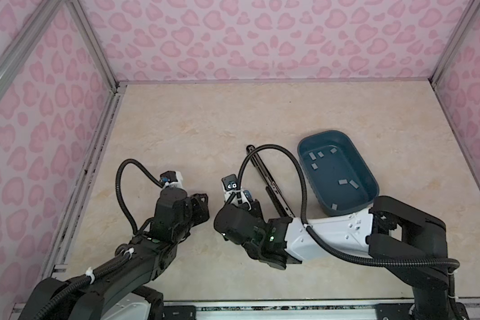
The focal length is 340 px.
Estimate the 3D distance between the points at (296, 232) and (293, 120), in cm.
56.0
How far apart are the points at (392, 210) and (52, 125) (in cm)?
89.3
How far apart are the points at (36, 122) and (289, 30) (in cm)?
77.5
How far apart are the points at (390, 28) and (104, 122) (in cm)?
101.8
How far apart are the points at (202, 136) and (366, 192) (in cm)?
52.4
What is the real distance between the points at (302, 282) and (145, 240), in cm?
38.9
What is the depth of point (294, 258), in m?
0.61
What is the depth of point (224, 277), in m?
0.82
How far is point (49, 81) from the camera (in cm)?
93.0
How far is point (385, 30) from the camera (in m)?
1.11
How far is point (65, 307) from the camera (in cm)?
46.1
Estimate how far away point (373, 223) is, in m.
0.50
